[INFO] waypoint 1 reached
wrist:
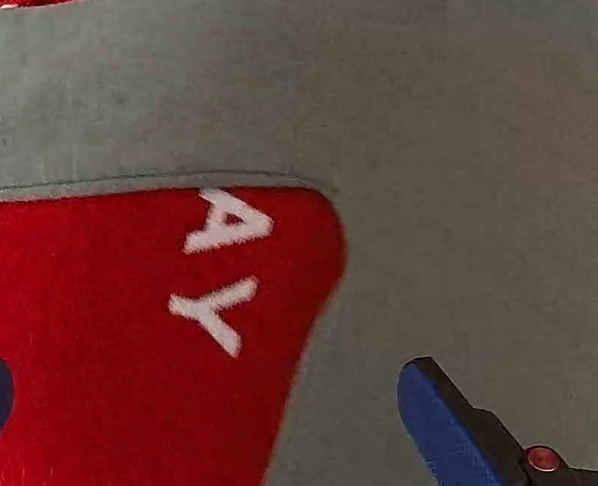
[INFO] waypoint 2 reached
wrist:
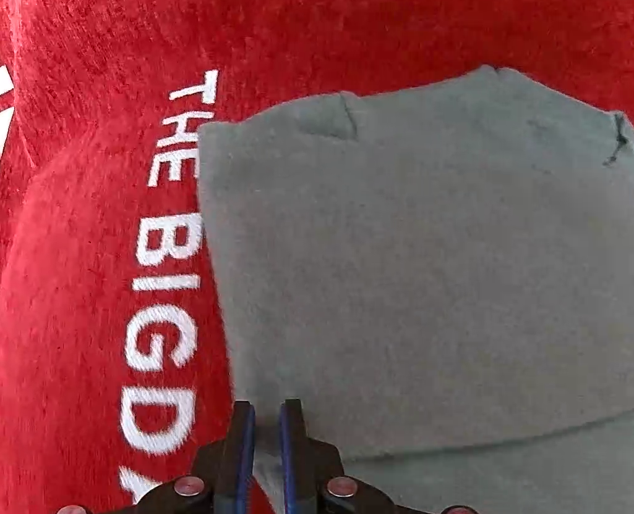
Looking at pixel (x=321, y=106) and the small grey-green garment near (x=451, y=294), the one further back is pixel (x=321, y=106).
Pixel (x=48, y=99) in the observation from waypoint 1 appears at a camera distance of 20.4 cm.
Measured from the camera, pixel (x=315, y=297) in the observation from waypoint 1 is 20.6 cm away.
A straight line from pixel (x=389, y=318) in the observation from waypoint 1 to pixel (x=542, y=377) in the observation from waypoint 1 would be 10.1 cm long.
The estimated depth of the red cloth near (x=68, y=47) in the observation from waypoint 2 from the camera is 18.0 cm.
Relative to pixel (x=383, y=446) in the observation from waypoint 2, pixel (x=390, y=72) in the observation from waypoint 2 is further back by 9.8 cm.
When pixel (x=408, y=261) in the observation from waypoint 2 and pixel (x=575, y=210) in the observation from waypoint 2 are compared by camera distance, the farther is pixel (x=575, y=210) in the observation from waypoint 2.
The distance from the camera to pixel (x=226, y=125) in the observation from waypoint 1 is 21.1 cm.
